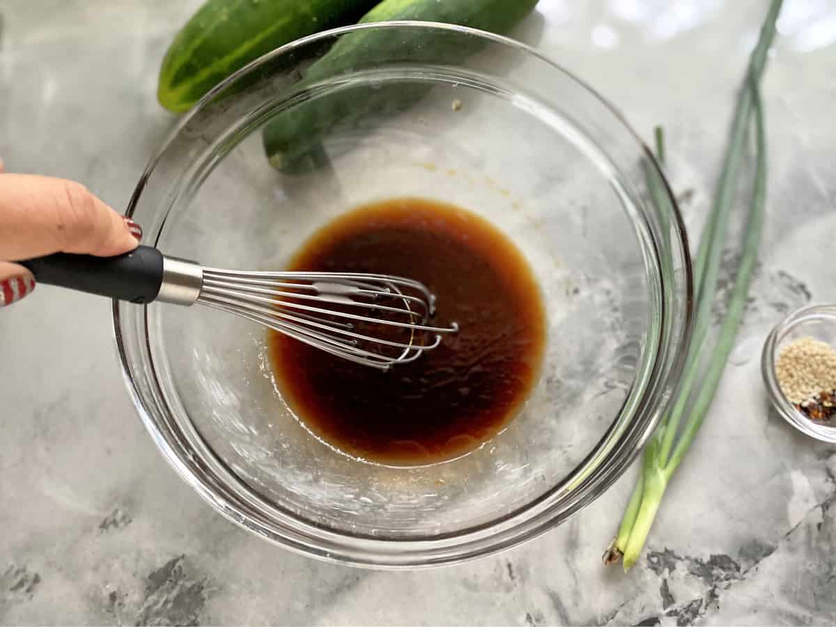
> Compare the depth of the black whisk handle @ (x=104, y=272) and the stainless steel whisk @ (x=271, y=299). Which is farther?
stainless steel whisk
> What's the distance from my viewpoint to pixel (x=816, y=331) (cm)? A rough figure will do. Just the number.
49
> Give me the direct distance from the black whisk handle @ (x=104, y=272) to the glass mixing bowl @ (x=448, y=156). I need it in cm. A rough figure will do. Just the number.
18
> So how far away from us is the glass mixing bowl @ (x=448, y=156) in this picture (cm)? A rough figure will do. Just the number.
50
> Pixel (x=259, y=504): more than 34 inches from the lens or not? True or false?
false
